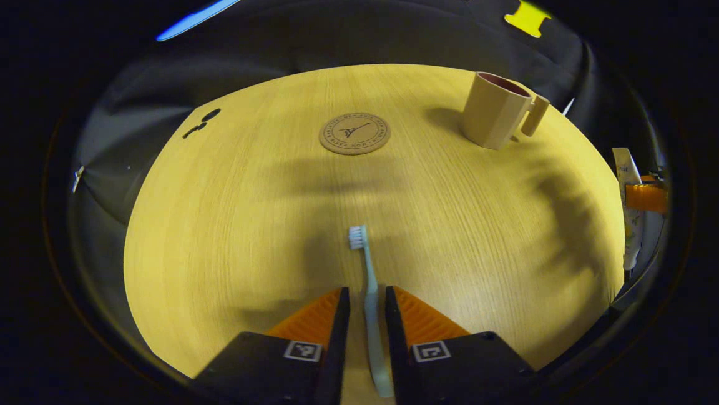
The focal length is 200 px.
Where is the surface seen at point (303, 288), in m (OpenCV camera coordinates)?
(-0.051, 0.086, 0.158)

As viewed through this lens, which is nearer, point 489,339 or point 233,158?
point 489,339

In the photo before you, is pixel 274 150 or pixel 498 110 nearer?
pixel 498 110

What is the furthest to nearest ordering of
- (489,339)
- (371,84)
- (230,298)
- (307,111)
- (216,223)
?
(371,84) > (307,111) > (216,223) > (230,298) > (489,339)

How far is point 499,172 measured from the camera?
0.199m

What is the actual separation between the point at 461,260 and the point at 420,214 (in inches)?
2.56

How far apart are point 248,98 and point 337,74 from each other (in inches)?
9.01

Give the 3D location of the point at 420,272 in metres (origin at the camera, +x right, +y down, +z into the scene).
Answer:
(0.052, 0.068, 0.155)

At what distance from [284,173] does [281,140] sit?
0.075 metres

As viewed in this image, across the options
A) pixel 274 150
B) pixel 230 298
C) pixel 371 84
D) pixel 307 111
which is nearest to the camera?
pixel 230 298

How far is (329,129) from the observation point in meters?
0.269

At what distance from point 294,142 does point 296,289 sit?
8.46 inches

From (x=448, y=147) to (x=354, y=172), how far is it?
12.8cm

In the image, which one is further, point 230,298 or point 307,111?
point 307,111

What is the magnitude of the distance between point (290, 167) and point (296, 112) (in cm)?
14.9

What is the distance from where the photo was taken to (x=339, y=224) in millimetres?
191

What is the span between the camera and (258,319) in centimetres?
14.1

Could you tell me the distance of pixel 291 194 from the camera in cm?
21.6

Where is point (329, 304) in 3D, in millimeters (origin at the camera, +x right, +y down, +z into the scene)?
(-20, 74, 113)

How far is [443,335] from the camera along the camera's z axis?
0.239 feet

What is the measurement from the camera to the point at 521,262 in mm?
142

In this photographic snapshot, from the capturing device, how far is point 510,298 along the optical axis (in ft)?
0.415

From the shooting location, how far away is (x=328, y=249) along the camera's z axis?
0.177 meters
